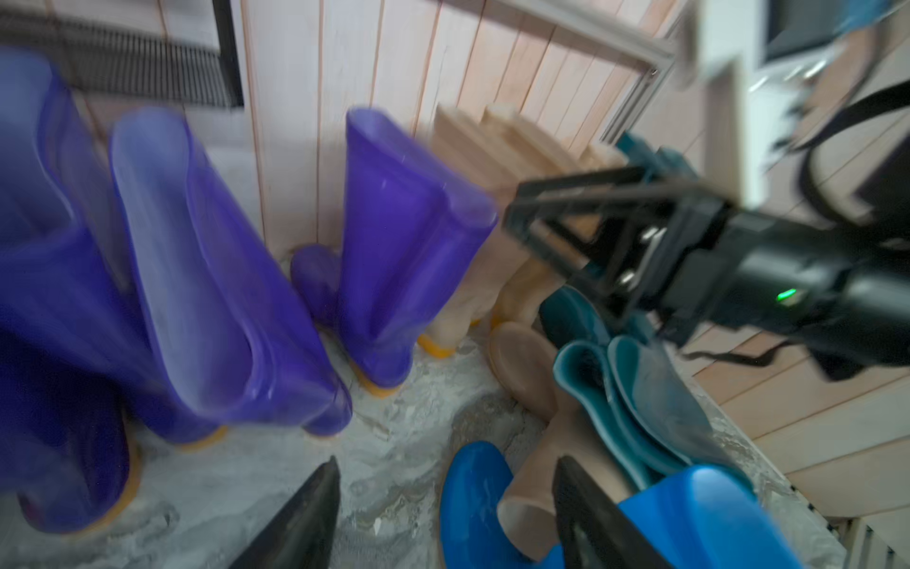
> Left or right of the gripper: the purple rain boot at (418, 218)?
left
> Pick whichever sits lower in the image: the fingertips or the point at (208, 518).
the point at (208, 518)
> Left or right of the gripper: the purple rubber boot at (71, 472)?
left
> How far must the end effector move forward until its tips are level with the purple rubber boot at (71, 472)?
approximately 0.066 m
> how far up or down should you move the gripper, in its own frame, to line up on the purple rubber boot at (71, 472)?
0.096 m down
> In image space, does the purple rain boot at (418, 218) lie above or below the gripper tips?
above
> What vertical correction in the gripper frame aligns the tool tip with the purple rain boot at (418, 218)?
0.029 m up
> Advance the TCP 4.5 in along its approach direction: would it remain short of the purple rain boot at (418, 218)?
yes
